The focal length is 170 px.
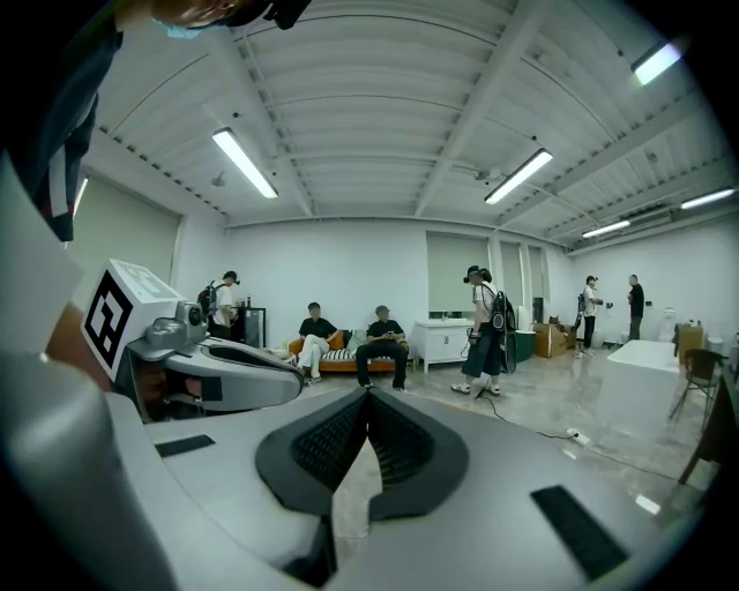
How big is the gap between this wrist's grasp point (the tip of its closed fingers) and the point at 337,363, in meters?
2.345

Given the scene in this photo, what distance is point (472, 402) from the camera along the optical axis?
159.1 cm

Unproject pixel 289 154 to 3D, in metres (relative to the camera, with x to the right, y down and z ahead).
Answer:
(-0.904, -1.660, 1.530)

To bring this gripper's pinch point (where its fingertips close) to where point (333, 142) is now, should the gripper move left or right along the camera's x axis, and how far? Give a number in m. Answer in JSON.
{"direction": "left", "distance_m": 0.394}

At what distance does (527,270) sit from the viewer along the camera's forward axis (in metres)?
3.230

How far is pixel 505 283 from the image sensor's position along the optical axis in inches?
130.44

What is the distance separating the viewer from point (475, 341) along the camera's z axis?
1714 millimetres

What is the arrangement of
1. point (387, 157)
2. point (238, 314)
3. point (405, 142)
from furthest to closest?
1. point (238, 314)
2. point (387, 157)
3. point (405, 142)

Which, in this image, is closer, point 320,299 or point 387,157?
point 387,157

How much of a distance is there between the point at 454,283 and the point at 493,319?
1.749m

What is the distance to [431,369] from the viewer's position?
262.9 cm

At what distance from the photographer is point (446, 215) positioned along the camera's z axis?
2901 mm

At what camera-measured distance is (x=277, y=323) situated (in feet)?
9.474

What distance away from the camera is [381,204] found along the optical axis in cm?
284.5

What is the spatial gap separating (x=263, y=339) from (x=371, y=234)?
2641 mm

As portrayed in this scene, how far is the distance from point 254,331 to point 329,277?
1.577 meters

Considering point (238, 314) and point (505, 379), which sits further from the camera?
point (238, 314)

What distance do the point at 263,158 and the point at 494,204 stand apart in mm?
3661

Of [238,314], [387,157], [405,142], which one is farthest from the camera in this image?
[238,314]

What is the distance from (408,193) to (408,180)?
0.311 meters

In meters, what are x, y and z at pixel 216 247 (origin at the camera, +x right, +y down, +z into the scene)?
(-2.938, -1.027, 2.656)

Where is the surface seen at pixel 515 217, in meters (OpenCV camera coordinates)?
(2.701, -1.542, 2.495)

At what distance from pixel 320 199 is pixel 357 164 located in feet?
3.224

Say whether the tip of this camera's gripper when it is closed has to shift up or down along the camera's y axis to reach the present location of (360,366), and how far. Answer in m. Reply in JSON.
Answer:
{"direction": "down", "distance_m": 0.774}

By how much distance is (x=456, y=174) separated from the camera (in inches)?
77.13

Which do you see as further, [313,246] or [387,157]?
[313,246]

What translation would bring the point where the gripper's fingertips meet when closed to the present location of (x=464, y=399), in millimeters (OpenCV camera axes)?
(1074, 1057, 1557)
